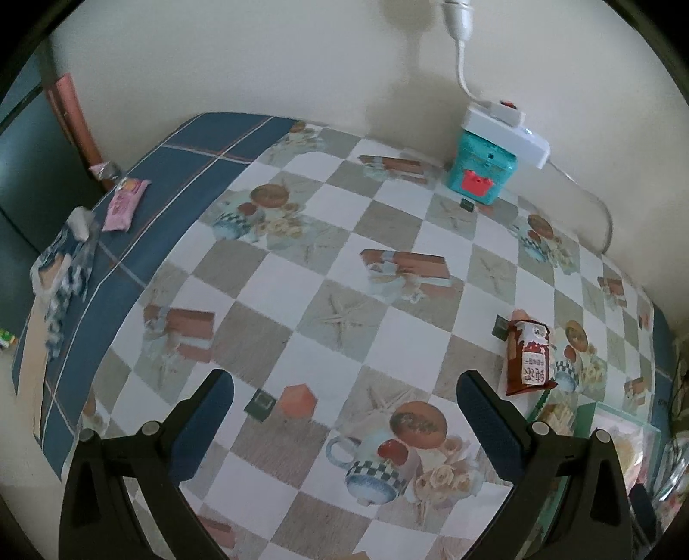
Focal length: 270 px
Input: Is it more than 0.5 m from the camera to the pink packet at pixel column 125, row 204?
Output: No
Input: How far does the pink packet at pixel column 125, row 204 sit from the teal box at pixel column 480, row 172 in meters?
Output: ~0.484 m
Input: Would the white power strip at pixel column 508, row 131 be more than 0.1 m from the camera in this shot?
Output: Yes
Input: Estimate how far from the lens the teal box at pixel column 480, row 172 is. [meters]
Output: Approximately 0.276 m.
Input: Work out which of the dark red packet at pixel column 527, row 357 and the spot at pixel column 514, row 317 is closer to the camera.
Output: That would be the dark red packet at pixel column 527, row 357.
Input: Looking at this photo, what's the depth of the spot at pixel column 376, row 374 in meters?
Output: Depth: 0.218 m.
